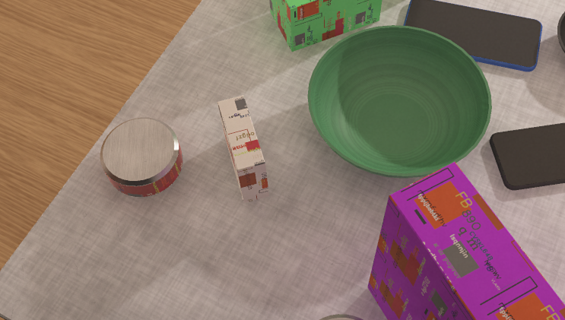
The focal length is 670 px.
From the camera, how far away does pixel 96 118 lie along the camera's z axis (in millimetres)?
1500

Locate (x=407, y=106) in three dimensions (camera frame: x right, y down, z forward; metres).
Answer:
(0.142, -0.061, 0.759)

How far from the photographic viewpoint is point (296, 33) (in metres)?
0.78

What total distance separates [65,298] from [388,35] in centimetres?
44.7

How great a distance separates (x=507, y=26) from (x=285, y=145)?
309 mm

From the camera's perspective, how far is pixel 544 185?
2.313 feet

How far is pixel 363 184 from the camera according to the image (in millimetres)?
717

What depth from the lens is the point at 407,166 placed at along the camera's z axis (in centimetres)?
71.2

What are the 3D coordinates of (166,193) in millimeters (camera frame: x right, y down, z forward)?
(-125, 36, 721)

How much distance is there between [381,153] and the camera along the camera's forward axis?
2.393ft

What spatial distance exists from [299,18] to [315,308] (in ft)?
1.07

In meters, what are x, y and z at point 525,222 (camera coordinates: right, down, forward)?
(0.251, 0.064, 0.689)

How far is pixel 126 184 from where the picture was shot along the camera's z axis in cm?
69.2

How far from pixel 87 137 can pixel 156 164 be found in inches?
32.90

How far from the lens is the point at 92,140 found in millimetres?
1472

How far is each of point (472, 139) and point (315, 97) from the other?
170 mm

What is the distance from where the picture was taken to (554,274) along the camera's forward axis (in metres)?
0.66

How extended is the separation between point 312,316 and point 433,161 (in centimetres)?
20.7
